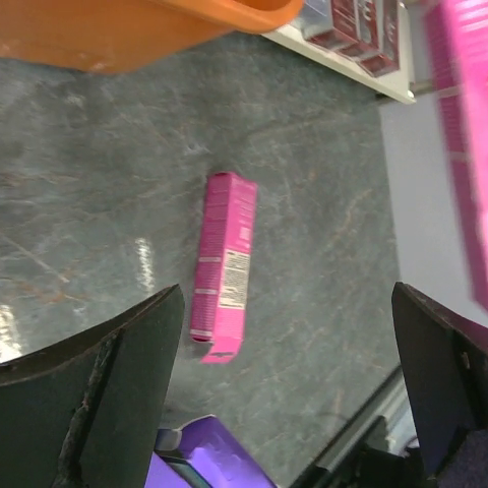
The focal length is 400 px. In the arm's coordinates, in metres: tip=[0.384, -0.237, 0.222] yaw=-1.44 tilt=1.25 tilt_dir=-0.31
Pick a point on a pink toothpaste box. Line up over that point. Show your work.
Pink toothpaste box: pixel (230, 203)
Going straight down, the gripper lands at: (55, 302)
Gap right in the picture: about 0.133 m
Gap up in the picture: about 0.093 m
Picture right, in the arm's axes = (cos(yaw), sin(yaw)) = (cos(-1.44), sin(-1.44)) = (0.130, -0.991)
Picture up, in the arm's axes = (-sin(yaw), cos(yaw)) = (0.991, 0.130)
Move = gap right * picture right + gap up * picture up = 0.133 * (0.130, -0.991) + 0.093 * (0.991, 0.130) = (0.109, -0.120) m
Target = tip + move = (0.384, -0.237) + (0.109, -0.120) = (0.493, -0.357) m
Length of the move = sqrt(0.109^2 + (-0.120)^2) = 0.162 m
Lined up to begin with (within 0.02 m)? 0.162 >= 0.02, so no
